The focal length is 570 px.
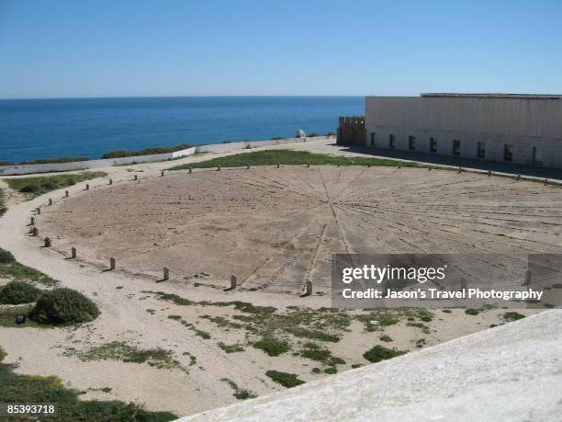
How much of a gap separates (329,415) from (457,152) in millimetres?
46482

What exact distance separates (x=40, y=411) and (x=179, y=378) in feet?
11.5

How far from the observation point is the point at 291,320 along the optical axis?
19.3m

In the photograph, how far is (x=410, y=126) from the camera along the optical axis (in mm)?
57844

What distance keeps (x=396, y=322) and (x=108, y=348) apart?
30.2 feet

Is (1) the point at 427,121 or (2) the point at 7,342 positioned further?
(1) the point at 427,121

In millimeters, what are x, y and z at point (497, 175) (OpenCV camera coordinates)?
(16935, -2805, 44469)

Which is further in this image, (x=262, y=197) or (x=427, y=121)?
(x=427, y=121)

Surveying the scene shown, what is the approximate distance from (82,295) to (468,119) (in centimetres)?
4175

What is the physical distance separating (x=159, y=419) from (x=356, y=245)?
54.8 feet

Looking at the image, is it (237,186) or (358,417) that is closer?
(358,417)

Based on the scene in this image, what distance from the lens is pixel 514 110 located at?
48500 millimetres

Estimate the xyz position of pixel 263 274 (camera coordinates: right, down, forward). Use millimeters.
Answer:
(-768, 2718, 24359)

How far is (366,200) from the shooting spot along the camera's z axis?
37562 millimetres

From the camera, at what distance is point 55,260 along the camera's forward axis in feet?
86.8

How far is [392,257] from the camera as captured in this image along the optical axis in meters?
26.0

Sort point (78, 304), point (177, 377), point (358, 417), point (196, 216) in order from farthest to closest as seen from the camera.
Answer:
1. point (196, 216)
2. point (78, 304)
3. point (177, 377)
4. point (358, 417)

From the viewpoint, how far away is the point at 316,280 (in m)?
23.4

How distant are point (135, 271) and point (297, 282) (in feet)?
23.8

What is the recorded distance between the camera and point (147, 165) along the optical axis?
54094 mm

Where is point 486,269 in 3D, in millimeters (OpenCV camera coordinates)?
(8697, 2490, 24062)

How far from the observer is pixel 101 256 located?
27078 mm

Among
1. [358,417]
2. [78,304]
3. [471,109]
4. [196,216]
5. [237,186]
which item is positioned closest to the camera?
[358,417]
